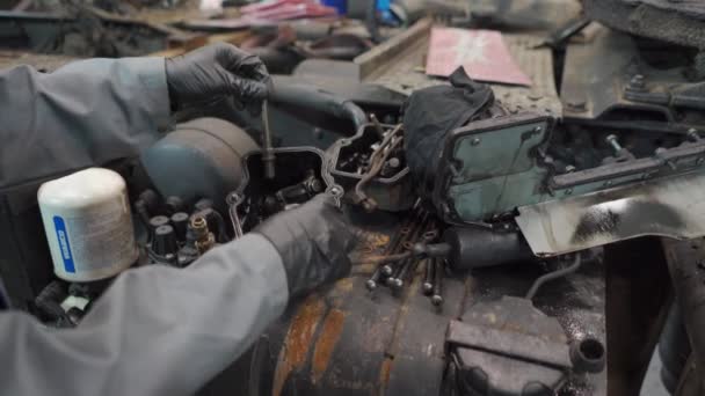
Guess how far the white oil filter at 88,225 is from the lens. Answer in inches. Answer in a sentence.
That's 40 in.
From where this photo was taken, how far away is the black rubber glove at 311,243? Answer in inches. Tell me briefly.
Roughly 37 in from the viewpoint.
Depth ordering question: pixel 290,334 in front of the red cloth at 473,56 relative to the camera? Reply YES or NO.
YES
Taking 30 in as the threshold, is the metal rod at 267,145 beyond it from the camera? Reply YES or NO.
YES
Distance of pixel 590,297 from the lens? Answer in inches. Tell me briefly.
Roughly 40 in.
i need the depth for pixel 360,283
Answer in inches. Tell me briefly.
40 in, roughly.
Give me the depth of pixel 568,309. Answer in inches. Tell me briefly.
About 39 in from the camera.
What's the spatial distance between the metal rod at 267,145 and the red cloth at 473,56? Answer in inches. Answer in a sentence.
I'd say 23 in.
